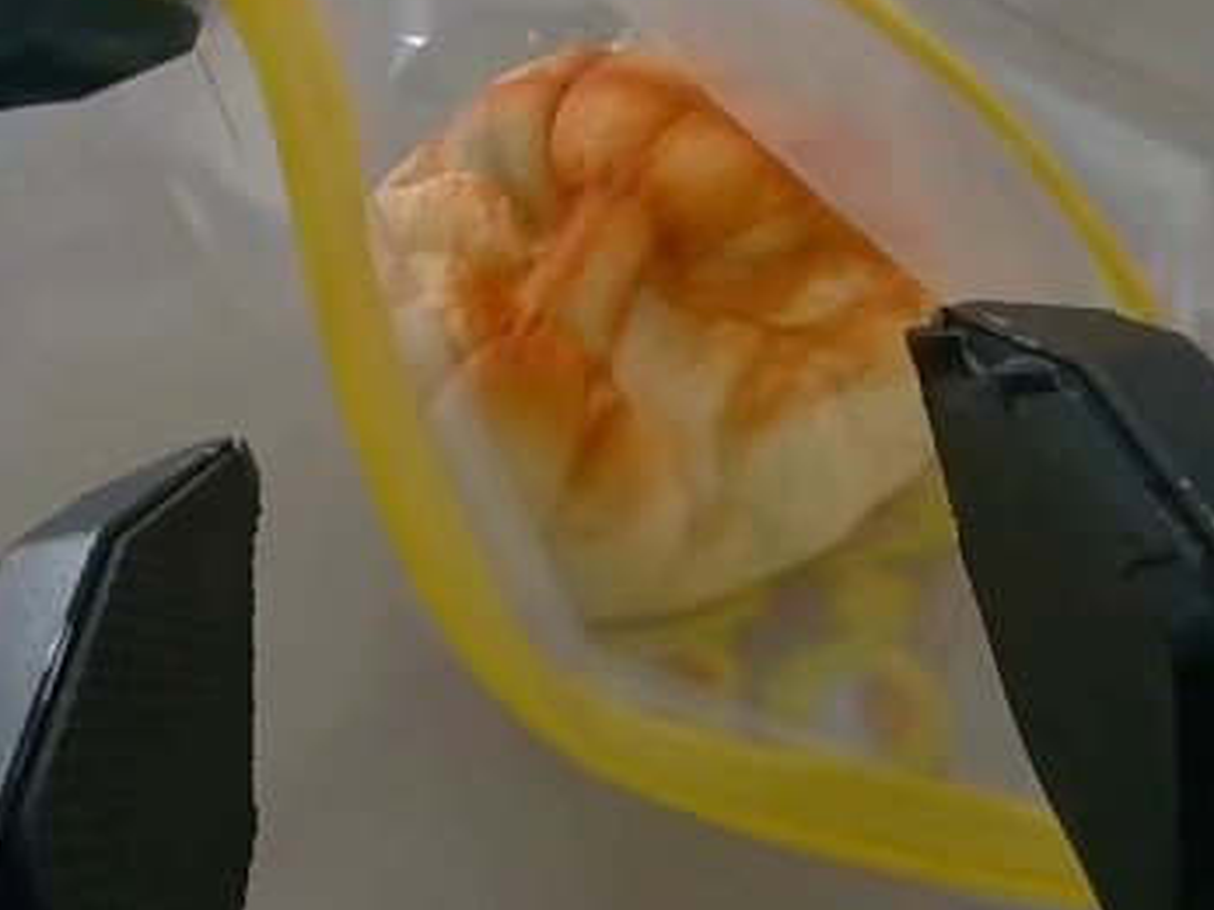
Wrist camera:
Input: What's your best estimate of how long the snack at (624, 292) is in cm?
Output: I'd say 8.1 cm.
